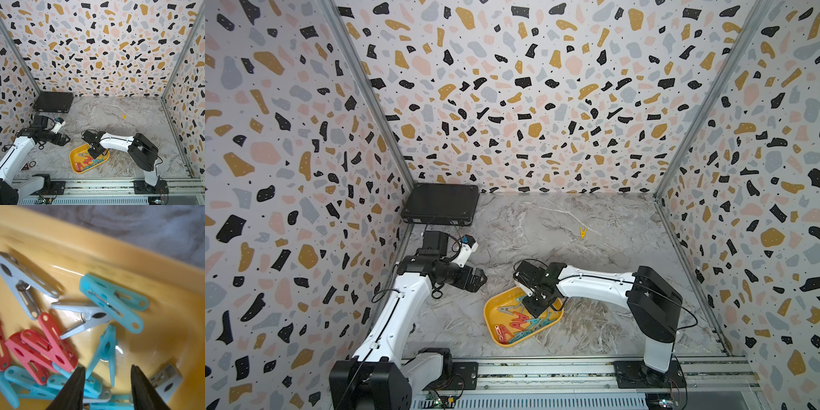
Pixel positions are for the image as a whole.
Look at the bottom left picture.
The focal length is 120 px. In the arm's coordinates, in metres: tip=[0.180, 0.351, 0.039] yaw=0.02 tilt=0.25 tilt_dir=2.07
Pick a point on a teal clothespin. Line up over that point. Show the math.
Teal clothespin: at (105, 350)
Going straight down, the gripper lands at: (110, 362)
Gap right in the image: about -0.004 m
Gap up in the image: about 0.013 m
Image right, in the arm's axes = (cos(yaw), sin(yaw)) = (cos(0.02), sin(0.02)) = (1.000, 0.020)
Image up, in the arm's axes = (-sin(yaw), cos(yaw)) = (-0.020, 1.000)
Move = gap right * image right + gap up * image up = -0.004 * (1.000, 0.020) + 0.013 * (-0.020, 1.000) = (-0.004, 0.013) m
Goal = tip + move = (0.180, 0.351) + (-0.004, 0.013) = (0.176, 0.364) m
Length of the move = sqrt((-0.004)^2 + 0.013^2) = 0.014 m
Lined up already (within 0.02 m)? 0.014 < 0.02, so yes
